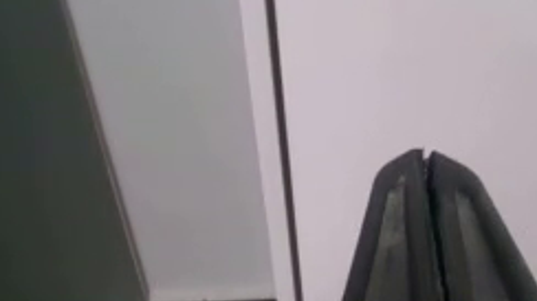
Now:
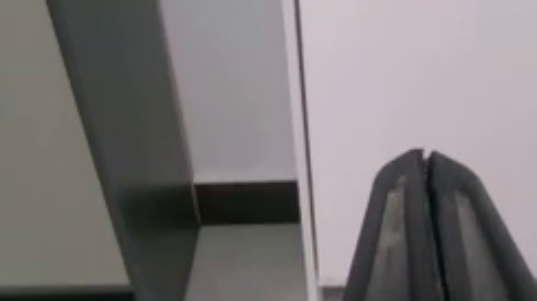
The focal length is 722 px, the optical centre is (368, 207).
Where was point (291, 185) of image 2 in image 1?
[273, 300]
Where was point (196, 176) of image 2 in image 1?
[153, 295]
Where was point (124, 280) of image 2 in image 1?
out of view
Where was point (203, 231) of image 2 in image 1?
out of view
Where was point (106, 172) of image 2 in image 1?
out of view
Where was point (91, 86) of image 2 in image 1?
out of view
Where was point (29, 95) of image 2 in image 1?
out of view
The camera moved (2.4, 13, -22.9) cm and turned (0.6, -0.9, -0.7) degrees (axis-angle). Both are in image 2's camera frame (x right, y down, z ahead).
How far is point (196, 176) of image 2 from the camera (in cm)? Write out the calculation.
Match in image 1: (153, 295)
Lens distortion: small
With the camera's turn undone = (153, 295) rotated by (-0.6, 0.9, 0.7) degrees = (164, 300)
Disparity in y = 300 − 176 = 124 px
Pixels from centre = 300 − 207 = 93 px
Depth = (focal length × move down − pixels from centre × move ahead) / disparity = (722 × 13 − 93 × (-22.9)) / 124 = (9386 − (-2129.7)) / 124 = 11515.7 / 124 = 92.9 cm
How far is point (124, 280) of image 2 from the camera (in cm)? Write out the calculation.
Match in image 1: out of view, so can't triangulate
Depth ≈ 69.6 cm
